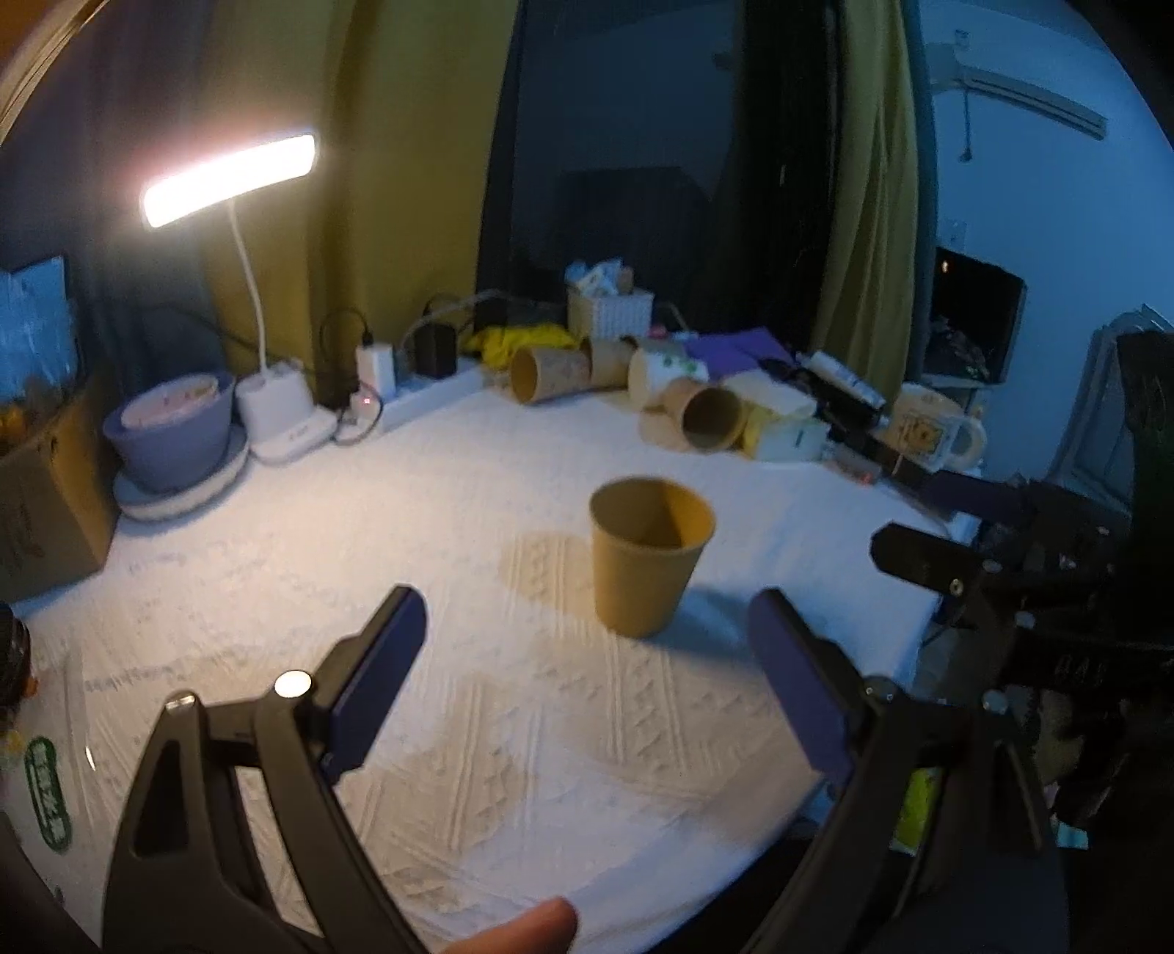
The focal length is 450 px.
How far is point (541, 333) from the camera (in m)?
0.586
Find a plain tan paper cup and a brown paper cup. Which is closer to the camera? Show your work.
Plain tan paper cup: pixel (654, 528), depth ≈ 27.7 cm
Brown paper cup: pixel (540, 372), depth ≈ 49.3 cm
Comparison: 27.7 < 49.3
Closer: plain tan paper cup
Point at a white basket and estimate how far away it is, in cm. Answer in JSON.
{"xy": [613, 316], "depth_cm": 58.1}
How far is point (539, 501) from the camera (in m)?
0.372
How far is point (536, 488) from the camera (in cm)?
38.8
